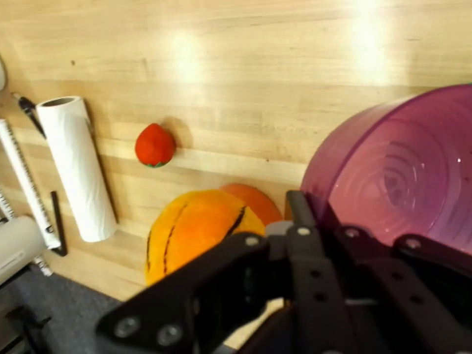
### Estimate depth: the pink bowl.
8.1 inches

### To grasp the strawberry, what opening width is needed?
1.7 inches

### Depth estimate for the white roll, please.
19.0 inches

